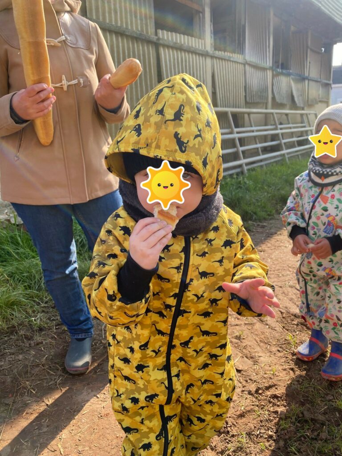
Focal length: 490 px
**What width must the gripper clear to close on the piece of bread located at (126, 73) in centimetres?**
That'd be about 5.4 centimeters.

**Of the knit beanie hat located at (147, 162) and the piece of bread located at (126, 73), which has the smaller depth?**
The knit beanie hat, I think.

